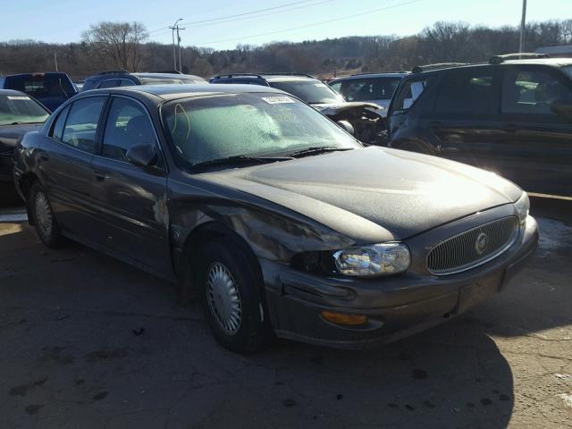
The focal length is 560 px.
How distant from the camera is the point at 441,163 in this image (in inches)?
166

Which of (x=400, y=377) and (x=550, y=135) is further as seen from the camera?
(x=550, y=135)

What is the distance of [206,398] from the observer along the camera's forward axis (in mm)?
3074

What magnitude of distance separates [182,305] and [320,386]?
4.74 feet

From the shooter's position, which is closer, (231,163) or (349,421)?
(349,421)

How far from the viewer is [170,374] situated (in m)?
3.35

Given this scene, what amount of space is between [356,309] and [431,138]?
15.8 feet

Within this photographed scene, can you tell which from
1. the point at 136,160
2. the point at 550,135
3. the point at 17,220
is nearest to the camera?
the point at 136,160

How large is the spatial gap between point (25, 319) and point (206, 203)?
187 cm

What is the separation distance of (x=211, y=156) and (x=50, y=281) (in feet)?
7.20

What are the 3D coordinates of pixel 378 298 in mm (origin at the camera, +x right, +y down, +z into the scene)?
(466, 426, 2824)

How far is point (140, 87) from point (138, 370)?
2526 millimetres

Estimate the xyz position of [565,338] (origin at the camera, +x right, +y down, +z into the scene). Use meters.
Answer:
(1.76, 0.78, 3.54)

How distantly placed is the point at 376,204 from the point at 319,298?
68 cm

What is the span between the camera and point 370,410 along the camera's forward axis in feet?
9.47

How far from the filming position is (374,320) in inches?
113

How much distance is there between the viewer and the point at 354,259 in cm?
288

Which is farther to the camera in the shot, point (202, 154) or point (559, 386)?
point (202, 154)

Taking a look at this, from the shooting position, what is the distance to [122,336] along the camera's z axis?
389 cm

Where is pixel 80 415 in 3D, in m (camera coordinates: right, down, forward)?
(-1.09, 1.07, 2.99)

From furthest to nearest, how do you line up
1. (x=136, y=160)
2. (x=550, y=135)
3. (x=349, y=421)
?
(x=550, y=135) → (x=136, y=160) → (x=349, y=421)

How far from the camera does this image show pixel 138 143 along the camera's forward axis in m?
4.25

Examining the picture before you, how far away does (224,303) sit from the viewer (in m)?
3.49
